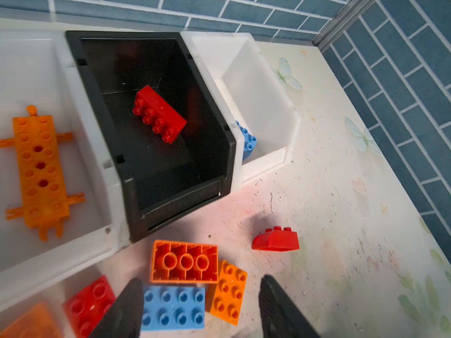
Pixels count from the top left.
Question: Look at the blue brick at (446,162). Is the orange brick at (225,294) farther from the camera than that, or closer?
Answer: closer

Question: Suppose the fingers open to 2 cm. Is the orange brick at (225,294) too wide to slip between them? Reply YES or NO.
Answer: YES

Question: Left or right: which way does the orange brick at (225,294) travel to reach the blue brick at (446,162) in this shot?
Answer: right

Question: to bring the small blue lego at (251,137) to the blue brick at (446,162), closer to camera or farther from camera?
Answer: farther

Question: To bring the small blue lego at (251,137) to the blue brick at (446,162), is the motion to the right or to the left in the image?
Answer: right

